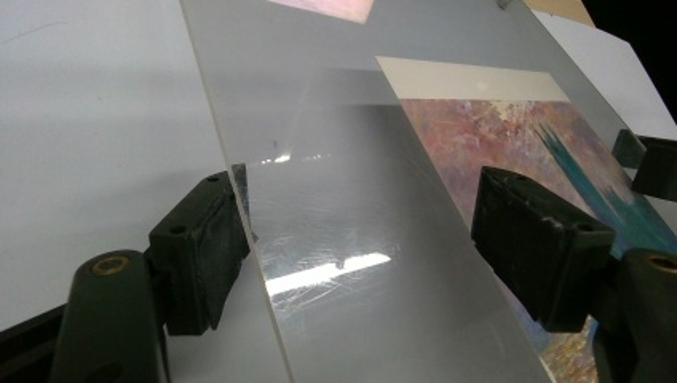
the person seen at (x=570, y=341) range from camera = not found
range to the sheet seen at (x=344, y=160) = 5.7 inches
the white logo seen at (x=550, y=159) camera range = not in frame
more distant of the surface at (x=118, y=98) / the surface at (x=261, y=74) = the surface at (x=261, y=74)
